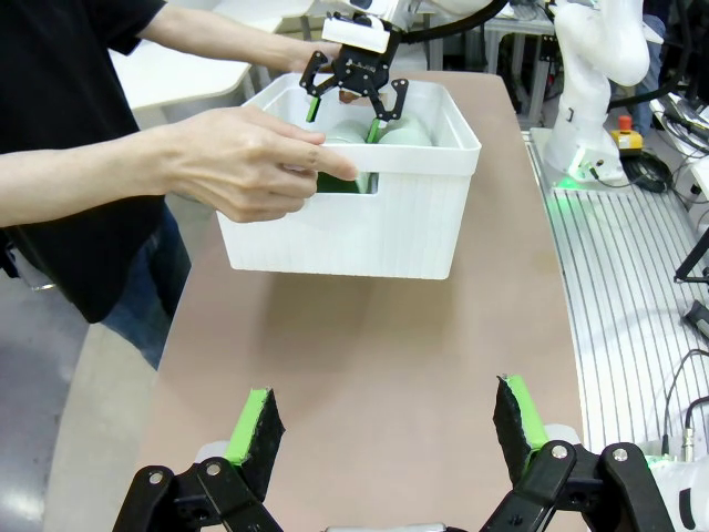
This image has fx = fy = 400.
(1) Is the spot at (188,142) out past 100 mm from the camera?
Solution: yes
(2) Is the spot at (639,217) out past 600 mm from the camera?
Solution: yes
(3) Is the spot at (42,115) out past 200 mm from the camera?
Solution: yes
(4) Is the basket at pixel (366,227) out past 910 mm from the camera?
Solution: no
(5) Is the spot at (206,143) out past 100 mm from the camera?
Solution: yes
